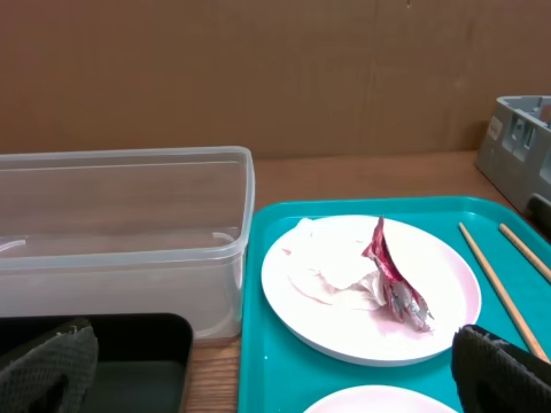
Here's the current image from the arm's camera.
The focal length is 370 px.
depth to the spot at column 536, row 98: 52 cm
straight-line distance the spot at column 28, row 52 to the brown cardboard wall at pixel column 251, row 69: 33 cm
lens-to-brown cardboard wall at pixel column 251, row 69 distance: 56 cm
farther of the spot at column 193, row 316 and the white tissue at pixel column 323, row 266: The white tissue at pixel column 323, row 266
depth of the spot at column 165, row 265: 24 cm
